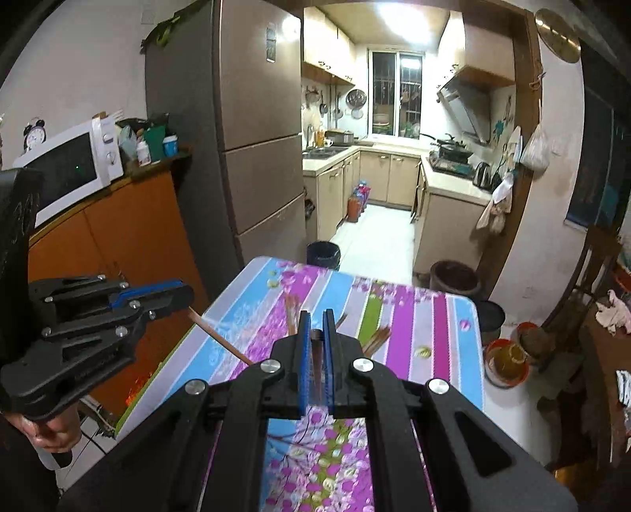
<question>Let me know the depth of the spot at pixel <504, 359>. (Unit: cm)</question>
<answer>The spot at pixel <504, 359> sits about 101.9 centimeters away.</answer>
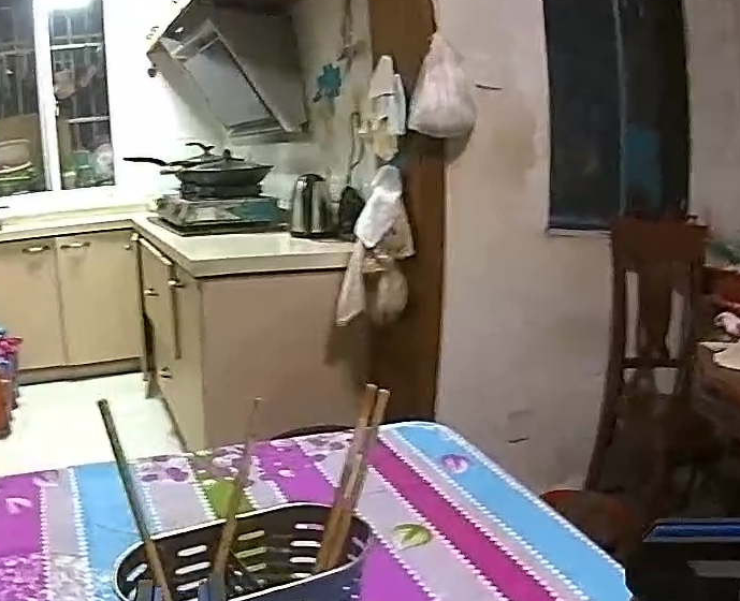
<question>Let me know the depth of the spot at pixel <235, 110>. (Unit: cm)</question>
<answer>The spot at pixel <235, 110> sits about 268.4 centimeters away.</answer>
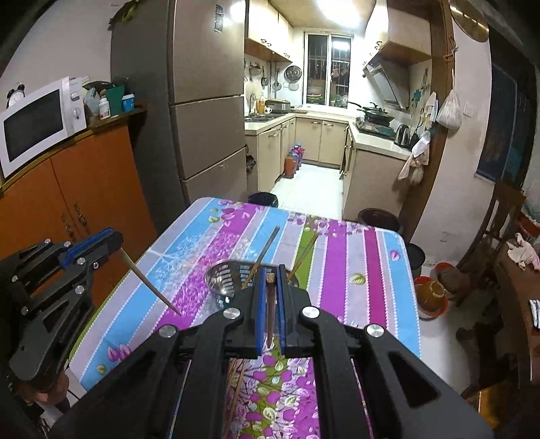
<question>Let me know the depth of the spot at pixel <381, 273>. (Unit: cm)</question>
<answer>The spot at pixel <381, 273> sits about 50.2 centimeters away.</answer>
